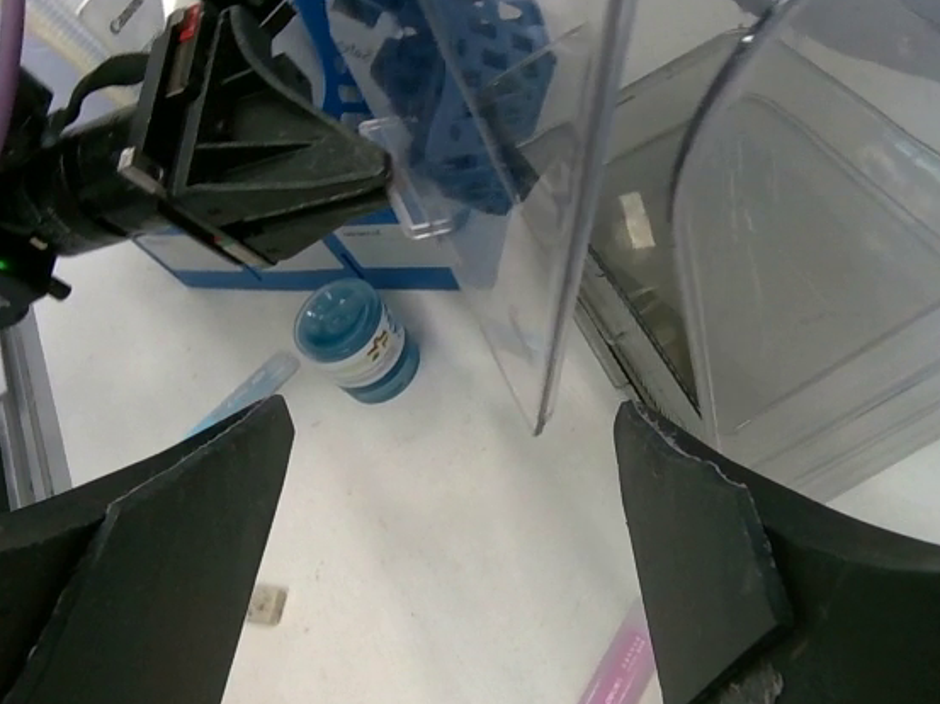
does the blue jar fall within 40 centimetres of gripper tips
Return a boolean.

True

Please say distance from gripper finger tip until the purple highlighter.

25.2 centimetres

